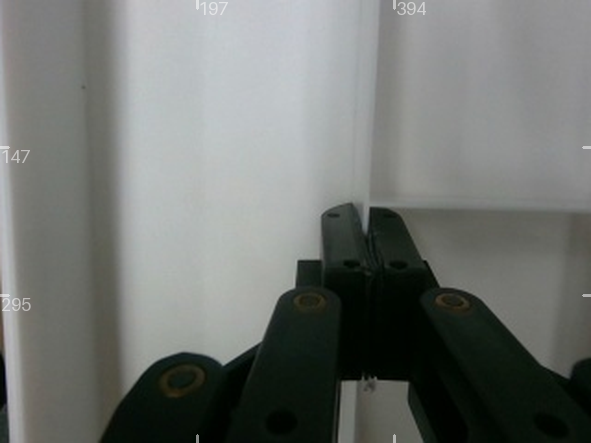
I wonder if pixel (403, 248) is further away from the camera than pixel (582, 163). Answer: no
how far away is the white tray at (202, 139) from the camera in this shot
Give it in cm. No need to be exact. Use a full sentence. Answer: The distance from the camera to the white tray at (202, 139) comes out to 19 cm.
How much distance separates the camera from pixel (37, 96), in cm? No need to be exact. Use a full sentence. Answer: By my estimate, pixel (37, 96) is 16 cm from the camera.
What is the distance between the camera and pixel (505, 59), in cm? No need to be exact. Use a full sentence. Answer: Along the camera's viewing axis, pixel (505, 59) is 18 cm out.
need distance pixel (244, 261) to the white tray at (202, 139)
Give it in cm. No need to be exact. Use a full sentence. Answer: The real-world distance between pixel (244, 261) and the white tray at (202, 139) is approximately 6 cm.
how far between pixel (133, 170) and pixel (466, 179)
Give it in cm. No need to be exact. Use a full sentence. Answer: As the crow flies, pixel (133, 170) to pixel (466, 179) is 16 cm.
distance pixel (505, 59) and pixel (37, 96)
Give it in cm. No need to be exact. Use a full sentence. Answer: The straight-line distance between pixel (505, 59) and pixel (37, 96) is 20 cm.
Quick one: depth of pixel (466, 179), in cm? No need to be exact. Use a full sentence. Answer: From the viewpoint of this photo, pixel (466, 179) is 18 cm away.
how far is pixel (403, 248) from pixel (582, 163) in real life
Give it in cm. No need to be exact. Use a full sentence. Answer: A straight line from pixel (582, 163) to pixel (403, 248) would be 15 cm long.
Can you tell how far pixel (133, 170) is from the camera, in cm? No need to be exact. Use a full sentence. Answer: Measured from the camera, pixel (133, 170) is 20 cm away.
